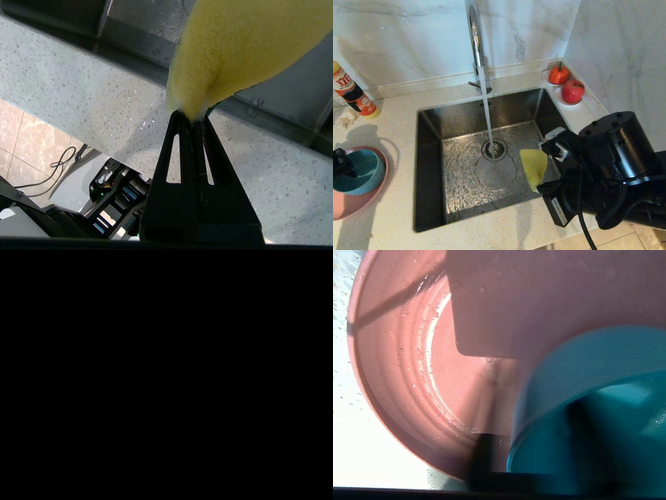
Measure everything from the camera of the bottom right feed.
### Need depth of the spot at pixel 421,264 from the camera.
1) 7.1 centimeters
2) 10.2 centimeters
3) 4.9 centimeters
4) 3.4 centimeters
2) 10.2 centimeters

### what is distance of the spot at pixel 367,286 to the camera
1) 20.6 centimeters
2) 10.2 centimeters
2) 10.2 centimeters

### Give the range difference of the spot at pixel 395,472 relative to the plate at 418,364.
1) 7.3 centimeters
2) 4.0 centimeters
1) 7.3 centimeters

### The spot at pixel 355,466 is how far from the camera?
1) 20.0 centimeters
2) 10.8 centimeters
1) 20.0 centimeters

